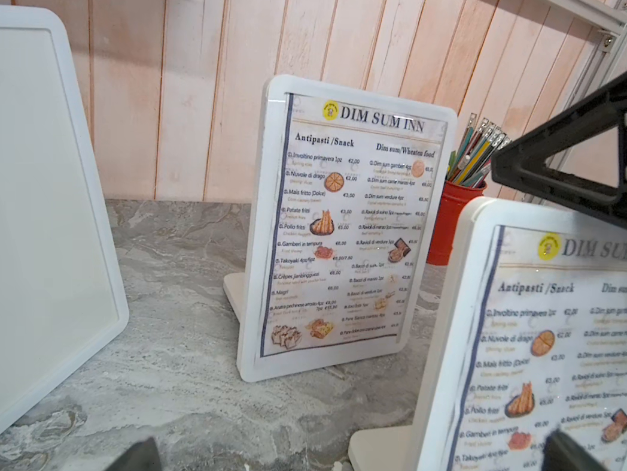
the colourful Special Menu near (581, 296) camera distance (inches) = 7.9
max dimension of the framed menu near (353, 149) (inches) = 8.3
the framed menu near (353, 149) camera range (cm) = 28.4
